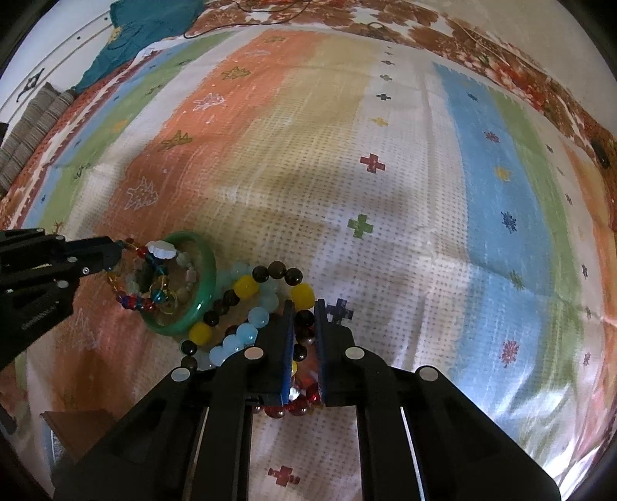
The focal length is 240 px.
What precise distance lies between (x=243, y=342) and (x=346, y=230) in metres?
0.09

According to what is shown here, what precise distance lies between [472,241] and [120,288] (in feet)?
0.89

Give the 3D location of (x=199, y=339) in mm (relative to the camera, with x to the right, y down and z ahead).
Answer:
(-64, 51, 123)

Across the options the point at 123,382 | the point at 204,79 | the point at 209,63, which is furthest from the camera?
the point at 209,63

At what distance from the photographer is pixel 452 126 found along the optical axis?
19.8cm

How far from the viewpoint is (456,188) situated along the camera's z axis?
16.6 cm

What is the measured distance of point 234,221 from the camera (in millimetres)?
157

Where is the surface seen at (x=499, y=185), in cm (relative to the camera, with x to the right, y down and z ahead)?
(19.1, -6.6, 17.2)

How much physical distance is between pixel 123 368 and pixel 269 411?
0.379 ft

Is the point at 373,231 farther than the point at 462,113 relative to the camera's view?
No

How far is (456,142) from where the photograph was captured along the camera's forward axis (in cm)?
18.9

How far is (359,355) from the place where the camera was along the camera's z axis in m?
0.08

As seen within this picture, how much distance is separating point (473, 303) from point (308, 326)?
115 millimetres

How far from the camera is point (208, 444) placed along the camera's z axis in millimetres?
40

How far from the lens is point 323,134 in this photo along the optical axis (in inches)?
7.31

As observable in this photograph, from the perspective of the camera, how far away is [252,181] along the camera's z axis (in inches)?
6.61

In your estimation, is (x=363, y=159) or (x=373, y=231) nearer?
(x=373, y=231)
